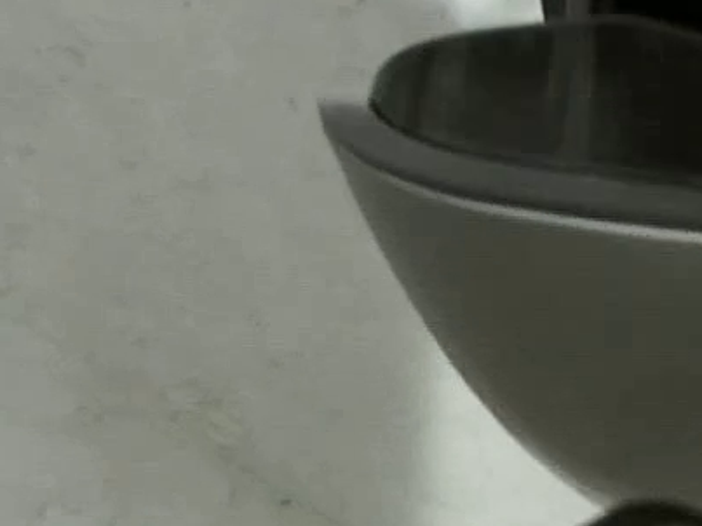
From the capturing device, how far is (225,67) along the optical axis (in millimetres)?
596

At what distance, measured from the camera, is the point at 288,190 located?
0.627 meters

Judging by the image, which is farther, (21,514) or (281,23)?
(21,514)

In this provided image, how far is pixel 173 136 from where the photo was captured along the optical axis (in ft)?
2.089

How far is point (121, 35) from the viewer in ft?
2.007

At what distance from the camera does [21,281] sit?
2.441 feet

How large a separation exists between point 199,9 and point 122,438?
27.8 cm

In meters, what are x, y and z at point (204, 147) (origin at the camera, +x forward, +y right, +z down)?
(0.632, -0.066, -0.054)

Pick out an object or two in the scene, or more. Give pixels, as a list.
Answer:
- lid [607,335]

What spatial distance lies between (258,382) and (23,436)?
0.130 metres

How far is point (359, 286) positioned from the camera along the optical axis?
0.647m

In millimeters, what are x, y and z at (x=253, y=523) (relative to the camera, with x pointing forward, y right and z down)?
(754, -54, 150)

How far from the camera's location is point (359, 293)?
65.0 centimetres

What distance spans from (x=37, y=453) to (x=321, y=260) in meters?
0.207

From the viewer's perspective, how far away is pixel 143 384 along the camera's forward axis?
76.0cm

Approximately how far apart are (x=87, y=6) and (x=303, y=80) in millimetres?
103

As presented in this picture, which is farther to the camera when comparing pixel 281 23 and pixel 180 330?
pixel 180 330
